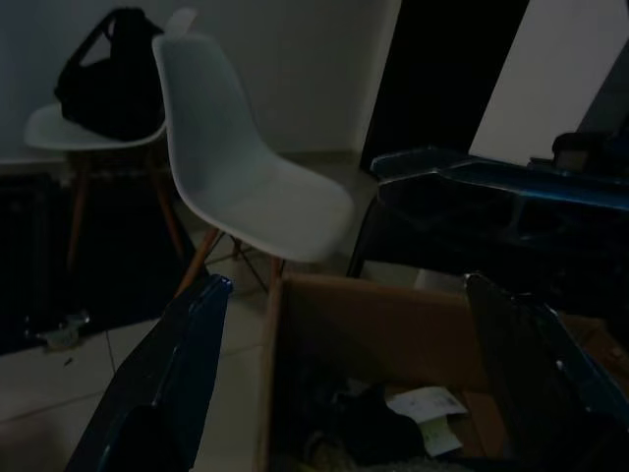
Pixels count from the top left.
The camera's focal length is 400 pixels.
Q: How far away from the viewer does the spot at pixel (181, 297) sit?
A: approx. 0.092 metres
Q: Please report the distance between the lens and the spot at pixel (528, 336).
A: approx. 0.080 metres
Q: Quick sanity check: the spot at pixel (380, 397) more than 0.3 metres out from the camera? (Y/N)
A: Y
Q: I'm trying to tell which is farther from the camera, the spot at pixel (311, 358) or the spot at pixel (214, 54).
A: the spot at pixel (214, 54)
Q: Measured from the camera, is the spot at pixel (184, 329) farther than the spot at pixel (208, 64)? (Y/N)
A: N
